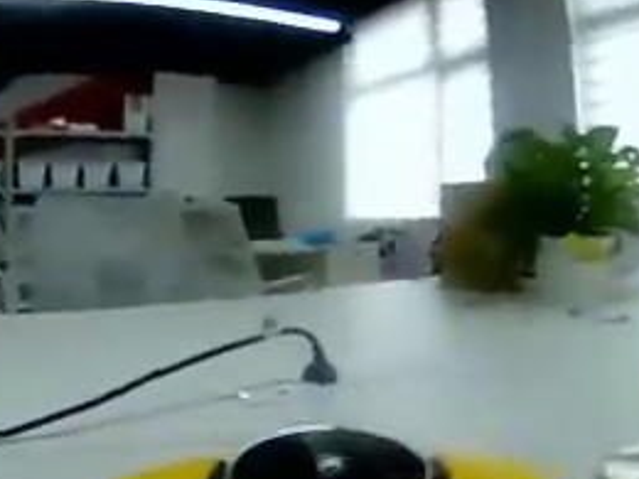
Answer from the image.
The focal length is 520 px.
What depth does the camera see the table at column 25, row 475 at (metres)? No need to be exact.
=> about 0.28 metres
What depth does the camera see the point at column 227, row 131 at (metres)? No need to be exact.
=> about 5.45 metres
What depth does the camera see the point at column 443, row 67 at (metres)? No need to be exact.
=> about 3.49 metres
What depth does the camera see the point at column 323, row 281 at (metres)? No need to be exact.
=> about 3.20 metres
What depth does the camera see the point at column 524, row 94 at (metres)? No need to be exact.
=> about 2.85 metres
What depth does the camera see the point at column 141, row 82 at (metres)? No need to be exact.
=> about 4.97 metres
